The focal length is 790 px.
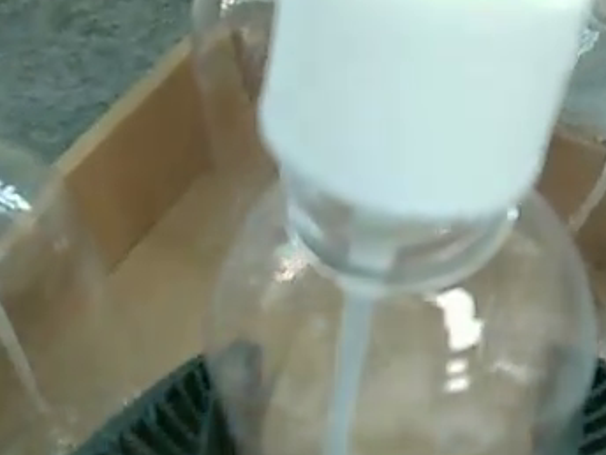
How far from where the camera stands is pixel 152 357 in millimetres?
209

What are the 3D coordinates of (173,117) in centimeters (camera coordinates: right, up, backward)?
(-3.6, 3.1, -22.5)

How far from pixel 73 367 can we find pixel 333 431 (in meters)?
0.072

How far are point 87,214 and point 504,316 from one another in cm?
14.8

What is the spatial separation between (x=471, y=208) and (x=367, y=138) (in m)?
0.012

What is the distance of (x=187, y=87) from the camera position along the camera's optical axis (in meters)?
0.226

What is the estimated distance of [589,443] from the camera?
96 millimetres

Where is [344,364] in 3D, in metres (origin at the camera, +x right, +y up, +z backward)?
(0.004, -0.014, -0.083)

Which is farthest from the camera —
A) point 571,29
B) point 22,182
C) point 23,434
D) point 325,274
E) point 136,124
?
point 136,124

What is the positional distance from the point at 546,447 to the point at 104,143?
14.5cm

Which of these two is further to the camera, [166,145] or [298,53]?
[166,145]

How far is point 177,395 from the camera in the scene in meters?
0.104

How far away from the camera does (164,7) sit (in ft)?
0.988

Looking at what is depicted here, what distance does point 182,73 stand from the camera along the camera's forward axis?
0.727 feet

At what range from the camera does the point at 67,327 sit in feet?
0.453

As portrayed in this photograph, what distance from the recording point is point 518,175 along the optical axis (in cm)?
6.7

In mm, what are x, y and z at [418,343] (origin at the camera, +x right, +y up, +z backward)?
(12, -12, -80)

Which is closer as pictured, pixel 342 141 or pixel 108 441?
pixel 342 141

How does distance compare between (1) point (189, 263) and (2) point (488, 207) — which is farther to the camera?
(1) point (189, 263)

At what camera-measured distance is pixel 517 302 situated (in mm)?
82

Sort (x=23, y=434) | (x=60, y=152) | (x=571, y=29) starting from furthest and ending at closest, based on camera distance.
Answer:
(x=60, y=152) → (x=23, y=434) → (x=571, y=29)

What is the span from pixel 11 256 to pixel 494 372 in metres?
0.074
